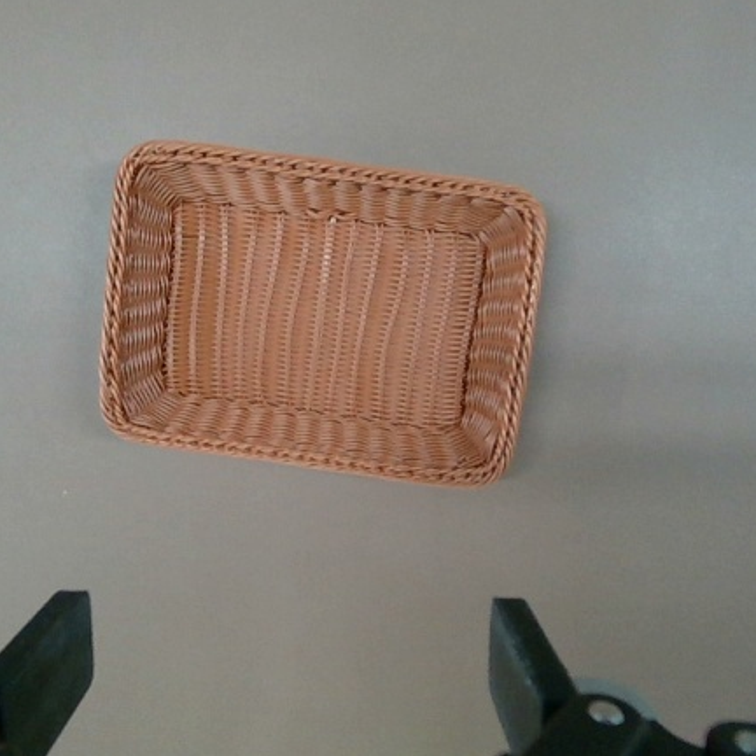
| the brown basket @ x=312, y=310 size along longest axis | 34 cm |
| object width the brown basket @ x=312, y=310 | 24 cm |
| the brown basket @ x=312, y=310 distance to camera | 60 cm |
